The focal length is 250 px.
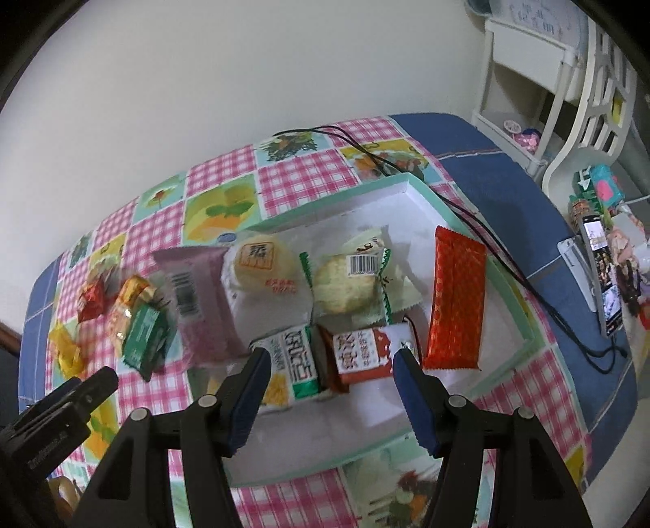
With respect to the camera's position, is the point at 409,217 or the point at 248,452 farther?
the point at 409,217

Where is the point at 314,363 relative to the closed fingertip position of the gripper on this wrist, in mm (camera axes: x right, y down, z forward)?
(-12, 22, 55)

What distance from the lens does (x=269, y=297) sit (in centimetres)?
23.7

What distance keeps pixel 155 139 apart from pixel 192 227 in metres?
0.214

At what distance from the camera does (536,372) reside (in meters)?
0.178

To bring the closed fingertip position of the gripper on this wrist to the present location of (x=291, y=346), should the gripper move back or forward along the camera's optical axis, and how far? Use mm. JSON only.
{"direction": "forward", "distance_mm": 63}

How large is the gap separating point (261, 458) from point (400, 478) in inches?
4.73

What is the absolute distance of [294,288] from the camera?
22.2 centimetres

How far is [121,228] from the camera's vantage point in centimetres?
33.0

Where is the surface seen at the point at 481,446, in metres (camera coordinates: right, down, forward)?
(0.043, 0.045, 0.050)

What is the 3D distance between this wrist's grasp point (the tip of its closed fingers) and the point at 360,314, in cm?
8.8

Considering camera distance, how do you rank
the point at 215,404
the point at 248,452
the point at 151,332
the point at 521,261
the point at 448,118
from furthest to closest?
the point at 448,118, the point at 521,261, the point at 151,332, the point at 248,452, the point at 215,404

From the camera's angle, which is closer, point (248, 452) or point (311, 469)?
point (311, 469)

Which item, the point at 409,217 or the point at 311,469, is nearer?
the point at 311,469

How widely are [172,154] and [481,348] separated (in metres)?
0.540

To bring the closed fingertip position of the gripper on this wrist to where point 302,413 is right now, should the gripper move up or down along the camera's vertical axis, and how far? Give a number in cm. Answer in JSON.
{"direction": "down", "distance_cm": 7.1}

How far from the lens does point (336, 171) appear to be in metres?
0.319

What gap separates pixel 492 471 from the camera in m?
0.141

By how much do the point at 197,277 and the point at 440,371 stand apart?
215 millimetres

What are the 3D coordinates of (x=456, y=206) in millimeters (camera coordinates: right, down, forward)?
(157, -99, 270)

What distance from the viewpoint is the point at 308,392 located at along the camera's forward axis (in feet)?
0.566

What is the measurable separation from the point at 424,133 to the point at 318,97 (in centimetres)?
20.0

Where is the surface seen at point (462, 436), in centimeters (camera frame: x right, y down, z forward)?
(3.9, 4.4, 5.5)

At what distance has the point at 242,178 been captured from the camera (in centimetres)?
33.4

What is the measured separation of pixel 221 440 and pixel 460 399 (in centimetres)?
7.8

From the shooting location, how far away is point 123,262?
29.3 cm

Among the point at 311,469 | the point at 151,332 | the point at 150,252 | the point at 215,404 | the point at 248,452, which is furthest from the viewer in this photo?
the point at 150,252
